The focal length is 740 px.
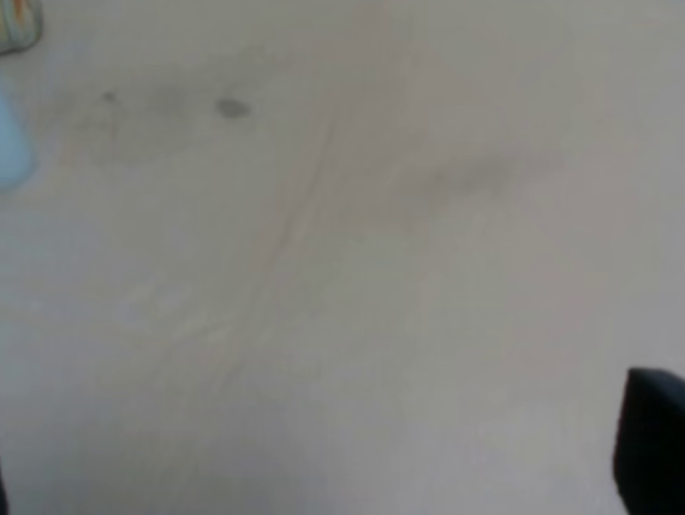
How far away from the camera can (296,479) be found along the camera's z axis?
0.374 metres

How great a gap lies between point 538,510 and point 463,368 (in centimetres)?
8.4

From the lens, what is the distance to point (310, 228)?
18.53 inches

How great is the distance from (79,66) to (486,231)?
0.330 metres

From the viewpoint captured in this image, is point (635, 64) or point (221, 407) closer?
point (221, 407)

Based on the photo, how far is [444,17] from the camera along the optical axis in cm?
59.2

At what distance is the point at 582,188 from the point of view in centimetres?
48.5

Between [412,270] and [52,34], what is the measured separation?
1.163 ft

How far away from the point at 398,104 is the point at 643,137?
17.2 centimetres

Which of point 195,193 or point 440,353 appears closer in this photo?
point 440,353

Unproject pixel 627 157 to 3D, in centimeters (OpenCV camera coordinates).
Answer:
(19.4, -6.8, 50.1)

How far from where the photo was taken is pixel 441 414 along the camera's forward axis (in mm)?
394

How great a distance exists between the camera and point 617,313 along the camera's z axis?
42.9 cm

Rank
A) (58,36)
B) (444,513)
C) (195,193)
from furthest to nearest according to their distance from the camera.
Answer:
(58,36)
(195,193)
(444,513)

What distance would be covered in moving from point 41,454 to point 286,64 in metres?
0.325

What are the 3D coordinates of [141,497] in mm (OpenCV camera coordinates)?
(-100, 120, 371)

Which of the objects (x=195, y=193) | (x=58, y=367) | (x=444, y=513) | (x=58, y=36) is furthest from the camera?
(x=58, y=36)

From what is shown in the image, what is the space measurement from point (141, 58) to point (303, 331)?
27.4cm

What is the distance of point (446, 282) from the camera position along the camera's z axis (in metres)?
0.444

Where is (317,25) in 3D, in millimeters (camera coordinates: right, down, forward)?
(-19, -183, 590)

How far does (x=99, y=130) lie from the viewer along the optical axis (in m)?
0.525

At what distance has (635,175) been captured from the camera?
1.611 ft

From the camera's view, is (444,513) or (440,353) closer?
(444,513)
